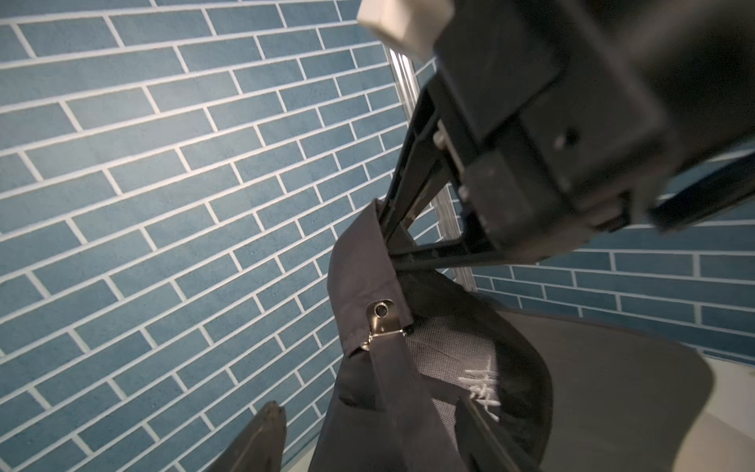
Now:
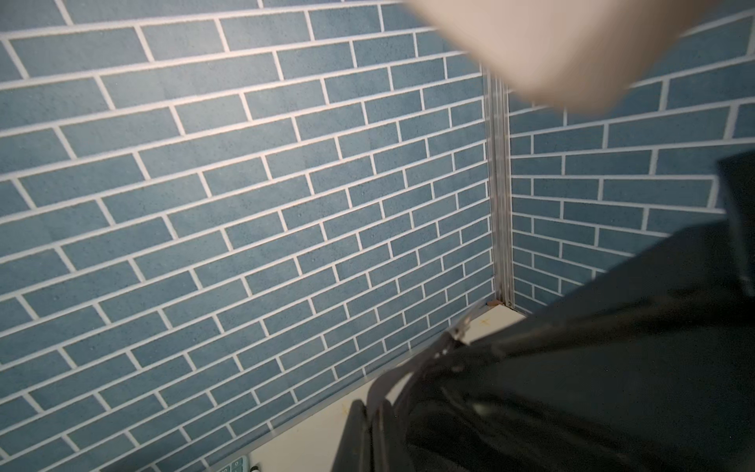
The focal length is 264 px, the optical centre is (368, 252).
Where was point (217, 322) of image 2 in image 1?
[177, 379]
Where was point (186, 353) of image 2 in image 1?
[147, 422]
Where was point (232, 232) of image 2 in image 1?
[183, 281]
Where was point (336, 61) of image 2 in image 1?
[266, 108]
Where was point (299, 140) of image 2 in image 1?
[241, 182]
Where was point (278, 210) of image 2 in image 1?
[230, 251]
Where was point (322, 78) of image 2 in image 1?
[256, 124]
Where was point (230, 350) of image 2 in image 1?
[196, 408]
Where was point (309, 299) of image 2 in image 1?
[276, 335]
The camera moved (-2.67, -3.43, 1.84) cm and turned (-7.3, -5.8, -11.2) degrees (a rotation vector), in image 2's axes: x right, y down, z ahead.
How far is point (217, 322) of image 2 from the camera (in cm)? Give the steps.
Match in image 1: (177, 379)
Lens distortion: small, but non-square pixels can throw off triangulation
Depth ≈ 43.9 cm
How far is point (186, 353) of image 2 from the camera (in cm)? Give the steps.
Match in image 1: (147, 422)
Lens distortion: small, but non-square pixels can throw off triangulation
Depth ≈ 42.8 cm
